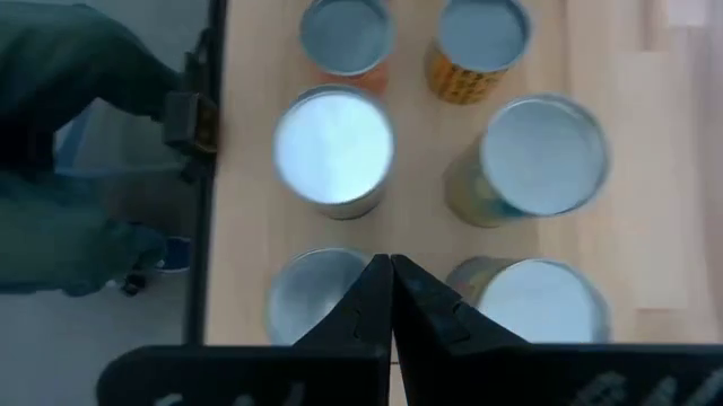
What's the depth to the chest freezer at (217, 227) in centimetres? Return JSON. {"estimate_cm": null}
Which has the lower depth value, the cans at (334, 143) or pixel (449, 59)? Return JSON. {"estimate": "cans at (334, 143)"}
